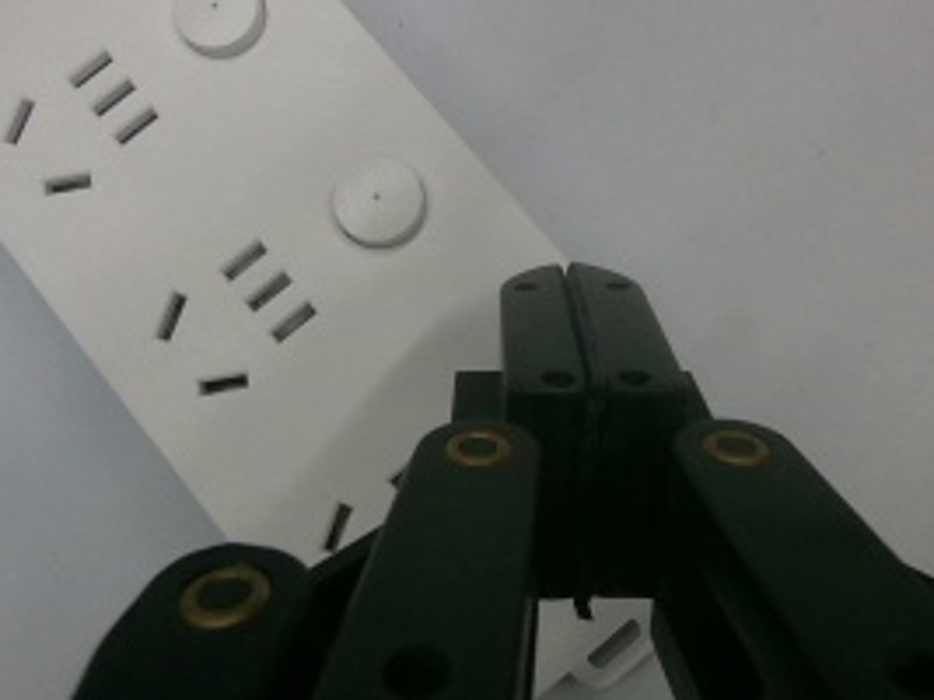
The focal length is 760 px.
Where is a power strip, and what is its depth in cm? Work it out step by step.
Pixel: (267, 236)
Edge pixels: (29, 273), (356, 21)
Size in the image = √((356 - 29)² + (273 - 21)²) = 413 px
Physical size ≈ 6.8 cm
Distance = focal length · physical size / size in the image = 760 · 6.8 / 413 = 12.5 cm
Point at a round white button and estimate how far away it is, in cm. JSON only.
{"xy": [218, 5], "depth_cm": 12.6}
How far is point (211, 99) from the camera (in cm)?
12.5
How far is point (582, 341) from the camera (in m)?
0.091
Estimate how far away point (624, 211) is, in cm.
15.1
